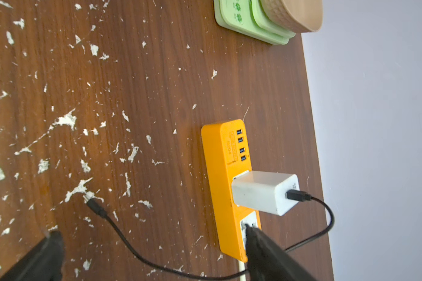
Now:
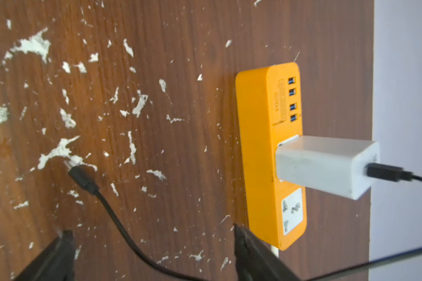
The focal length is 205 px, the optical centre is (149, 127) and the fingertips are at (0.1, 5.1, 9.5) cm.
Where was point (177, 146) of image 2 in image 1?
[160, 182]
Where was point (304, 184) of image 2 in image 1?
[252, 207]
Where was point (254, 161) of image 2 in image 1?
[218, 191]
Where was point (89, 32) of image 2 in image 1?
[100, 108]
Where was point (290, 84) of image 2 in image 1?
[238, 134]
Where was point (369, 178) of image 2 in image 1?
[289, 200]
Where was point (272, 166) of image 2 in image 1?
[230, 195]
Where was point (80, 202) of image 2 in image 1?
[92, 225]
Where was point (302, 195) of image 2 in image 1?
[257, 217]
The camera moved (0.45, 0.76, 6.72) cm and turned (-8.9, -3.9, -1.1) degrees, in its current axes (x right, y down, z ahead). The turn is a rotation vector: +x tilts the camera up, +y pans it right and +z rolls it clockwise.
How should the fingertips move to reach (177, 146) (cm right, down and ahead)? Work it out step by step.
Same point in image 1: (160, 182)
Lens distortion: small
Without the rotation = (160, 182) rotated by (8.9, 3.9, 1.1) degrees = (173, 150)
Parallax in x = 173 - 177 = -4 px, too small to triangulate
Depth by eye ≈ 16.6 cm
Right of the camera = (x - centre x) * depth / focal length = (177 - 149) * 16.6 / 205 = 2.3 cm
Down from the camera = (y - centre y) * depth / focal length = (146 - 127) * 16.6 / 205 = 1.5 cm
From the fingertips = (right, down, depth) - fingertips = (2.3, 1.5, 16.6) - (0.1, 5.1, 9.5) = (2.2, -3.6, 7.1) cm
Between the fingers? no
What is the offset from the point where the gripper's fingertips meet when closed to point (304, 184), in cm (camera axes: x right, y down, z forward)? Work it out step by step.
Same point in image 1: (252, 207)
Lens distortion: small
Without the rotation = (252, 207) rotated by (8.9, 3.9, 1.1) degrees = (263, 176)
Parallax in x = 263 - 304 = -41 px
Pixels from centre = 263 - 149 = 114 px
Depth = (focal length * move right - pixels from centre * move ahead) / parallax = (205 * 0.45 - 114 * 6.72) / (-41) = (92.25 - 766.08) / (-41) = -673.83 / (-41) = 16.4 cm
Right of the camera ≈ 12.4 cm
Down from the camera ≈ 4.2 cm
From the fingertips = (right, down, depth) - fingertips = (12.4, 4.2, 16.4) - (0.1, 5.1, 9.5) = (12.3, -0.9, 6.9) cm
Between the fingers? no
